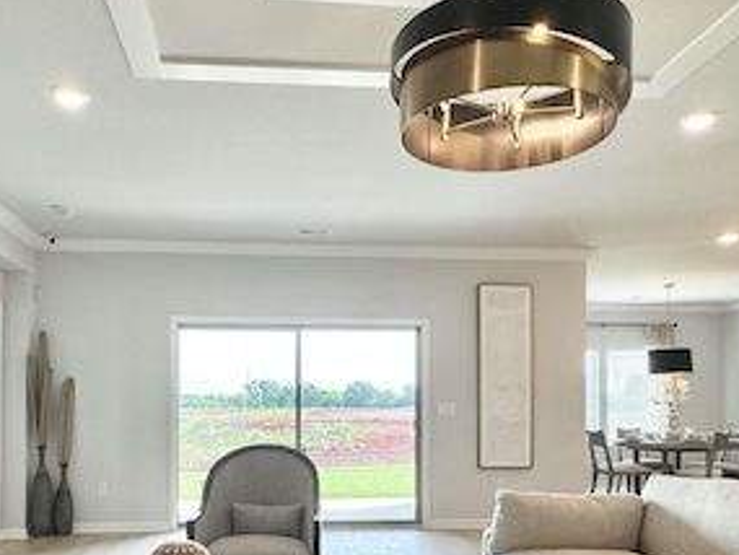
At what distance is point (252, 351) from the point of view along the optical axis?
22.8 ft

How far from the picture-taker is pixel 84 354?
653cm

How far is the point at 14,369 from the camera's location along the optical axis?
622 centimetres

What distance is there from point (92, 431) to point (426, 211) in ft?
11.2

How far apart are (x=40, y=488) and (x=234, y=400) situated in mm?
1838

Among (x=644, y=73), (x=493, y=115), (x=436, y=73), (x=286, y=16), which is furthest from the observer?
(x=644, y=73)

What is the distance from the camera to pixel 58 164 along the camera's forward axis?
467cm

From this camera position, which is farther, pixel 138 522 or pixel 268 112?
pixel 138 522

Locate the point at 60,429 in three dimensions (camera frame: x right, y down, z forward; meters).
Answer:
(-2.66, 1.31, 6.29)

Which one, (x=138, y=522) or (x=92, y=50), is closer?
(x=92, y=50)

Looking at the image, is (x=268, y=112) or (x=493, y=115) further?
(x=268, y=112)

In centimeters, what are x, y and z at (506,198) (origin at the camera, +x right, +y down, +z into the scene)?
(94, -51, 563)

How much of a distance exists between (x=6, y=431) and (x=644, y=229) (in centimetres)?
562

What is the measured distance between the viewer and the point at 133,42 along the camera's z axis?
10.5 ft

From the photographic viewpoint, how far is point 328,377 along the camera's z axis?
702 centimetres

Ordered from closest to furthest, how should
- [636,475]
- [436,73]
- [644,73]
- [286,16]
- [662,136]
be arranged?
[436,73] < [286,16] < [644,73] < [662,136] < [636,475]

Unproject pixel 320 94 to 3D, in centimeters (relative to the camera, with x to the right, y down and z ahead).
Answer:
(-25, -83, 376)

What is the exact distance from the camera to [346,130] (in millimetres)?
4221

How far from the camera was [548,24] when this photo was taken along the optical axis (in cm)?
187

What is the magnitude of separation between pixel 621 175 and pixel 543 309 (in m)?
2.41

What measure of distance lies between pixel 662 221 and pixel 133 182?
4.11 m

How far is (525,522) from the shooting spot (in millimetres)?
3207

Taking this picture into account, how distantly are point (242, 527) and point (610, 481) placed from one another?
18.1 feet
